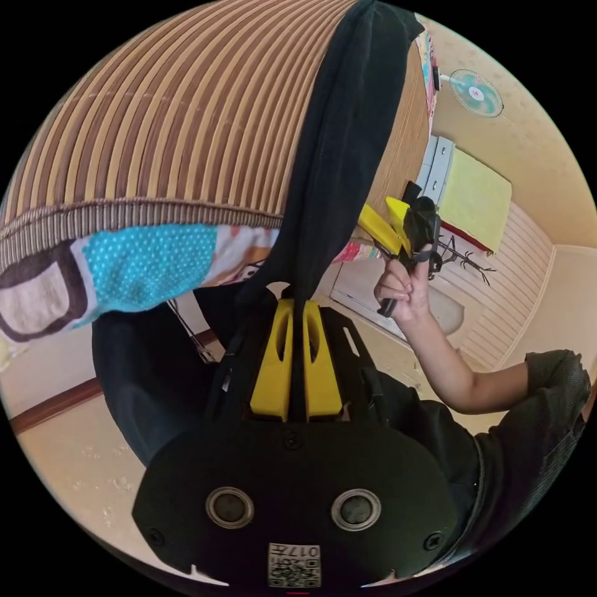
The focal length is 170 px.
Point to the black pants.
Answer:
(338, 149)

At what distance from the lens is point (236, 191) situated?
128 mm

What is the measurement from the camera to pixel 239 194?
13.3cm
